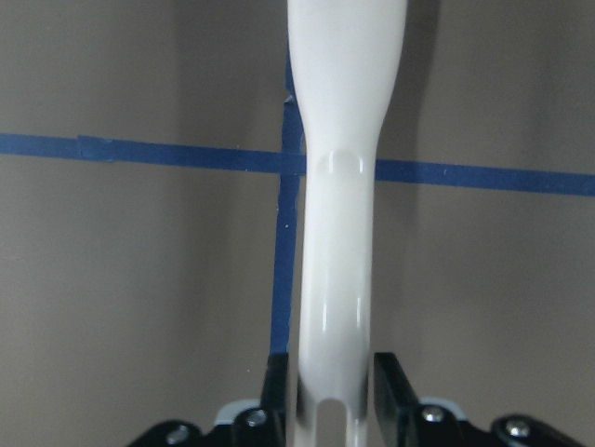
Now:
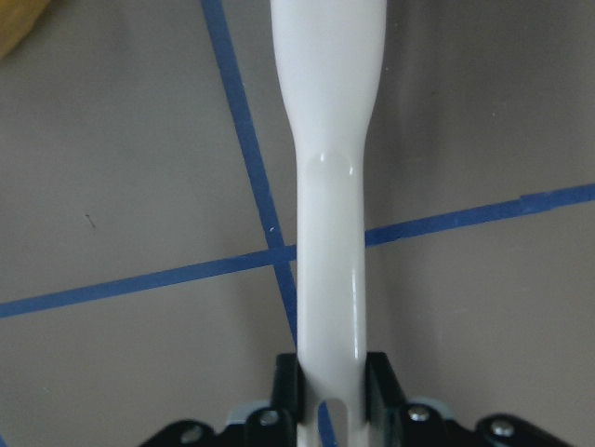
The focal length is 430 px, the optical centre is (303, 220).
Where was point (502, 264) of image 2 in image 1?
[56, 212]
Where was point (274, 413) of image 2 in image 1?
on the gripper
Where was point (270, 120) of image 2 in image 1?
out of view
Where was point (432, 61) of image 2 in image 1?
out of view
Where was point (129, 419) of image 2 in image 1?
out of view
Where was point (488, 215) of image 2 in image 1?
[40, 148]
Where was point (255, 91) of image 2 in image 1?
out of view
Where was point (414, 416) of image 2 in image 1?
on the gripper
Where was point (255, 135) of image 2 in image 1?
out of view
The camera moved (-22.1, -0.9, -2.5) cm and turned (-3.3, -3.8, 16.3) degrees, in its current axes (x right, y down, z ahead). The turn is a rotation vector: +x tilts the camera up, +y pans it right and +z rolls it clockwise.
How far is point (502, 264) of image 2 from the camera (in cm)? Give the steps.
Match in image 1: (56, 212)
Lens distortion: small
Corrected for the turn = (56, 212) rotated by (3.3, 3.8, -16.3) degrees = (97, 251)
Shift in x = 97 - 502 = -405 px
Pixels from centre = 97 - 303 = -206 px
Depth = (focal length * move right - pixels from centre * move ahead) / shift = (430 * (-22.1) - (-206) * (-2.5)) / (-405) = (-9503 - 515) / (-405) = -10018 / (-405) = 24.7 cm
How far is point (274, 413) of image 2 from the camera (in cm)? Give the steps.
Match in image 1: it moves with the camera, so can't triangulate
Depth: about 11.2 cm
